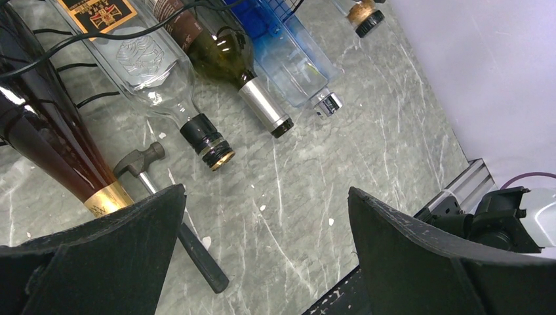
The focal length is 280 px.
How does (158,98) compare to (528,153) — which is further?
(528,153)

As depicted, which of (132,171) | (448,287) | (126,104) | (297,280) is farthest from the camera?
(297,280)

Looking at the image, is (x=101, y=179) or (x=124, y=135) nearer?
(x=101, y=179)

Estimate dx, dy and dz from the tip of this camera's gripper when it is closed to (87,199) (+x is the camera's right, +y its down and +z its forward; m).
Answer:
(-0.141, 0.013, 0.068)

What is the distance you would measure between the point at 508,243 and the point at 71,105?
0.52 m

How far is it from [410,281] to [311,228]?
29.7 centimetres

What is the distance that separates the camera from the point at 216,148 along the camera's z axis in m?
0.26

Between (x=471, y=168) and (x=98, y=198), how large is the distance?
70.1 cm

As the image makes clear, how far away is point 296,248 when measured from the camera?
1.164ft

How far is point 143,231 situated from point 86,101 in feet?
0.71

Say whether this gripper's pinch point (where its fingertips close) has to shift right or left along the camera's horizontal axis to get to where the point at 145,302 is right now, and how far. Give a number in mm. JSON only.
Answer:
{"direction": "left", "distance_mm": 44}

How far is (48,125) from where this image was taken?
211 millimetres

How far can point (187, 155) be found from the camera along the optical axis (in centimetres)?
31.8

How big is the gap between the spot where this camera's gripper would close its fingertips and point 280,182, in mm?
220

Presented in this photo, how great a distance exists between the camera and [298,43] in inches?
13.03

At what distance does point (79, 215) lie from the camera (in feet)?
0.83

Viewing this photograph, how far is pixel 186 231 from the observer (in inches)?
11.26

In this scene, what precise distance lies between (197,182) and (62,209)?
0.12 metres

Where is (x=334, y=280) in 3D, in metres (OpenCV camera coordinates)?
(0.075, 0.159, 0.370)

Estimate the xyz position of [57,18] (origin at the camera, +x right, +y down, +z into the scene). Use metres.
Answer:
(-0.223, -0.143, 0.284)

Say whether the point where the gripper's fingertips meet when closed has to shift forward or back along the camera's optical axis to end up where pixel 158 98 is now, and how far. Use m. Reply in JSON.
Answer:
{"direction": "forward", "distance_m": 0.097}

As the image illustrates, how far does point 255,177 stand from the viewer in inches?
13.88

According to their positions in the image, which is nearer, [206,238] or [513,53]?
[206,238]

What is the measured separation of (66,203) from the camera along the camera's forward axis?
0.824 ft

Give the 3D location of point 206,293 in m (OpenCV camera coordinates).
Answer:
(-0.073, 0.138, 0.289)

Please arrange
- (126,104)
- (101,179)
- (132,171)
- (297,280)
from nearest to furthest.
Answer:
(101,179), (132,171), (126,104), (297,280)

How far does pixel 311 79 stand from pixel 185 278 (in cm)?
26.1
